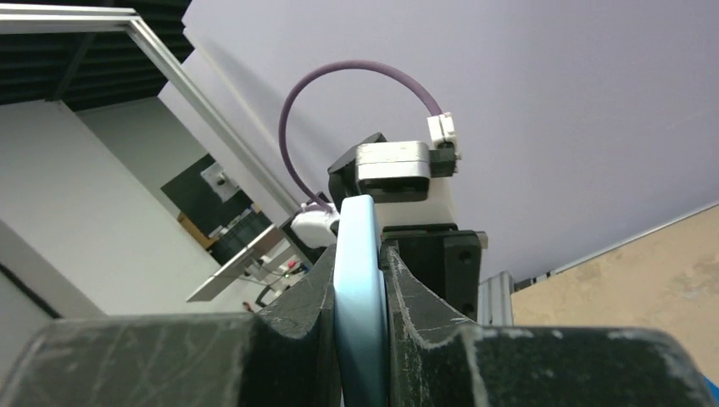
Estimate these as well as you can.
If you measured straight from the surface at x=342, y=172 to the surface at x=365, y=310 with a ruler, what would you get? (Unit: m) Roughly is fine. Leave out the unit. 0.21
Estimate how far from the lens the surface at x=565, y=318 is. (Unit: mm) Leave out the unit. 597
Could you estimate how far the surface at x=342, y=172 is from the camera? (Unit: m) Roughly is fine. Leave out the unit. 0.30
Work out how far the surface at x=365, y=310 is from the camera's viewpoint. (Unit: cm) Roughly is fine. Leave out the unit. 10
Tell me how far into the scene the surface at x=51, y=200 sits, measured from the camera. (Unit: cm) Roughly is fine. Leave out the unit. 239
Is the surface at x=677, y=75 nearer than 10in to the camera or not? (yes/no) no
